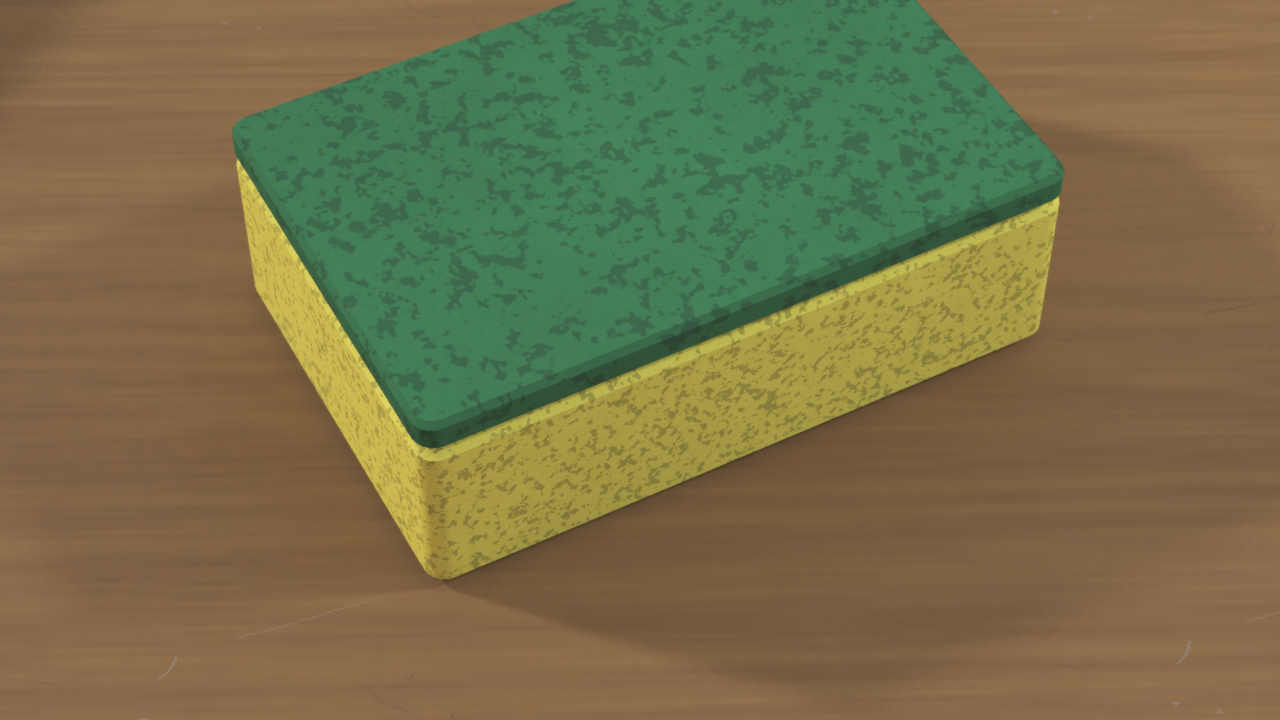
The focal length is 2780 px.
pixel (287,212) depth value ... 43.1cm
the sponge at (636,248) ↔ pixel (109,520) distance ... 9.5cm
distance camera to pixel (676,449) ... 43.6cm
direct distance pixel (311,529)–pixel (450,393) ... 4.6cm
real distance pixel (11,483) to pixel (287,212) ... 6.4cm
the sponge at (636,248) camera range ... 42.6cm
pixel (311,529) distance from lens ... 43.9cm
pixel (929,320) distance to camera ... 44.6cm
